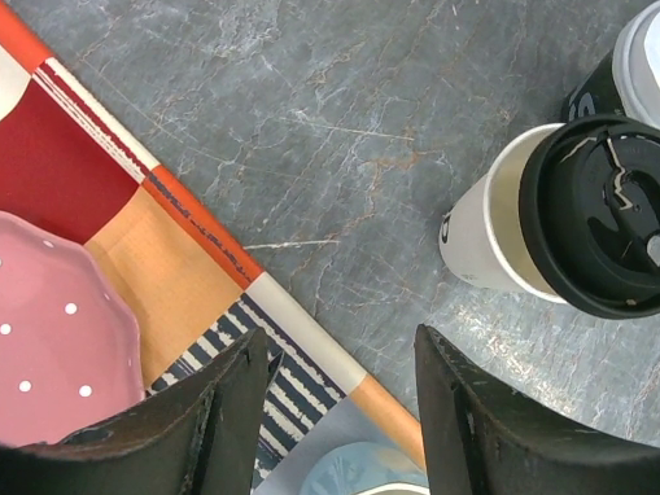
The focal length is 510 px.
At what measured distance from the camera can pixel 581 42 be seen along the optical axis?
0.381 metres

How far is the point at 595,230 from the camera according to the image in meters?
0.195

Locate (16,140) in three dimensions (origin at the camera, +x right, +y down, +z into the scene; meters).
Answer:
(-0.195, -0.066, 0.323)

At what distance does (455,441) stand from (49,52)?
0.343 m

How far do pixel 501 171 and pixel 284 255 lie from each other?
5.96 inches

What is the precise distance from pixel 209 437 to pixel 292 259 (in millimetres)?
251

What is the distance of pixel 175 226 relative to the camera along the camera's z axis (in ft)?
1.063

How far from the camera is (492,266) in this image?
253 millimetres

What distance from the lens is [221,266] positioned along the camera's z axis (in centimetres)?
31.8

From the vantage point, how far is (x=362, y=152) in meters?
0.351

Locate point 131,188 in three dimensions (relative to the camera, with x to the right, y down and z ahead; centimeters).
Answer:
(-12.4, -3.7, 32.3)

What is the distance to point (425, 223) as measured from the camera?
13.78 inches

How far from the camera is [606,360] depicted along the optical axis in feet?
1.154

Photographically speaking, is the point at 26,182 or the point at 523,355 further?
the point at 523,355

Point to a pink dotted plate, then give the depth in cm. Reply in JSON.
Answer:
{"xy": [14, 324], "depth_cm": 30.3}

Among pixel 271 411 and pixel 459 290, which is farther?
pixel 459 290

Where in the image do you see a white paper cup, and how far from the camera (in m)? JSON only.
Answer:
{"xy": [494, 227], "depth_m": 0.240}

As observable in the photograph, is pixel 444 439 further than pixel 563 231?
No

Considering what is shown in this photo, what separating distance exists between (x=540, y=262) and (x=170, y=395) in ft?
0.531
